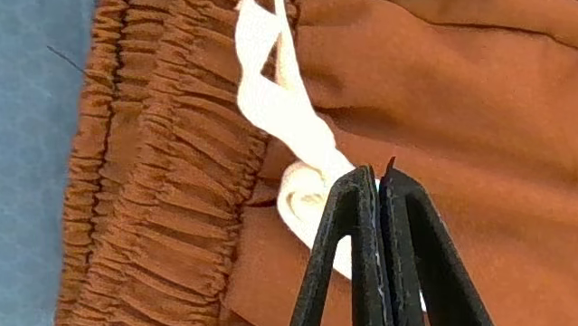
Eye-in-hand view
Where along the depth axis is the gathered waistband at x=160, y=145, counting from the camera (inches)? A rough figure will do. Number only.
7

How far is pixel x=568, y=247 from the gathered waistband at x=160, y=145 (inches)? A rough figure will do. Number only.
6

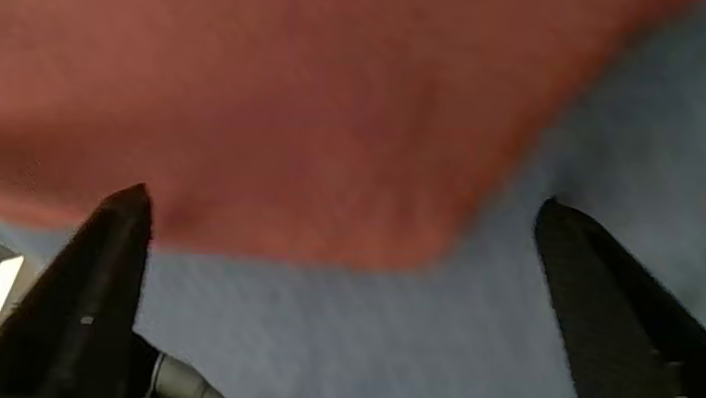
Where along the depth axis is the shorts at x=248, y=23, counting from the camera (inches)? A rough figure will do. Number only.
5

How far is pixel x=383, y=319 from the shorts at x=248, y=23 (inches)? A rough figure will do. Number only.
3

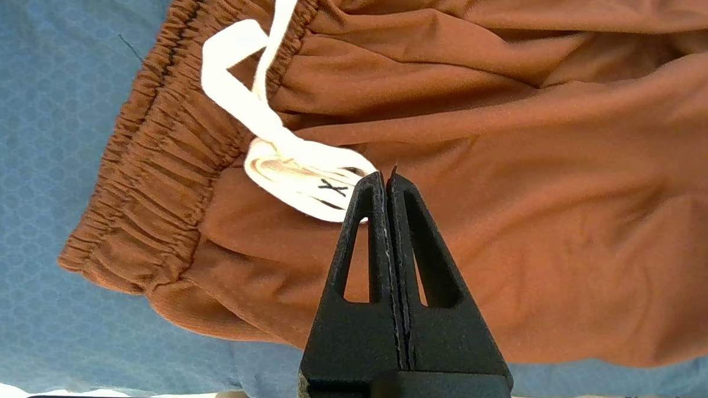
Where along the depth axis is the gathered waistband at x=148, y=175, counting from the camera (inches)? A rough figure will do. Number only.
6

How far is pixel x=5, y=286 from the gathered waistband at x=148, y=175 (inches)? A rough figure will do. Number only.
4

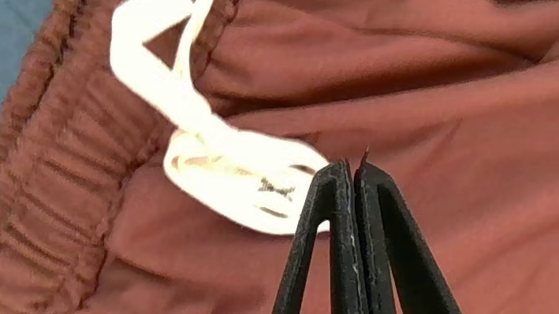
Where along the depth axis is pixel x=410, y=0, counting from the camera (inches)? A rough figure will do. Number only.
8

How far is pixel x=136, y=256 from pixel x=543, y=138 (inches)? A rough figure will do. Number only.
7

